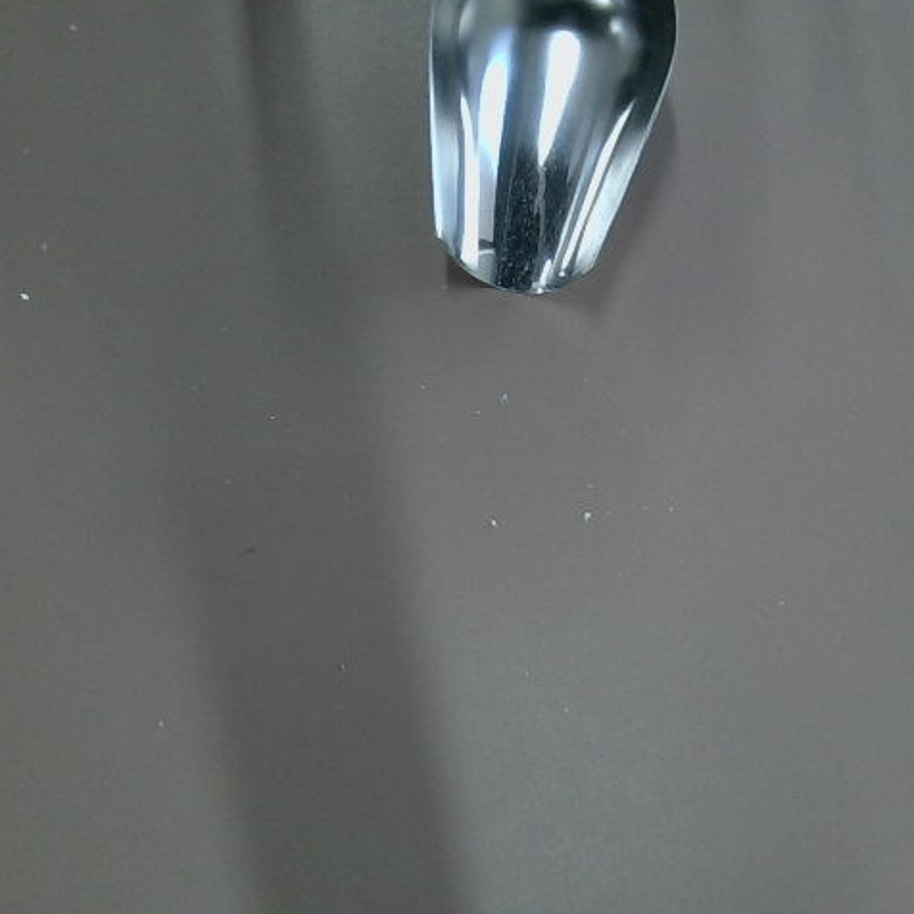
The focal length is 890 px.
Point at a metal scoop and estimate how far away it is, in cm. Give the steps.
Position in the image: (548, 79)
Edges: (432, 143), (644, 143)
Apparent span = 644 - 432 = 212 px
True span: about 8.5 cm
Depth = focal length * true span / apparent span = 890 * 8.5 / 212 = 35.7 cm
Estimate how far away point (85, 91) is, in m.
0.384
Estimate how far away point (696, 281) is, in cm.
38.6
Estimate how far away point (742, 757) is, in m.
0.389
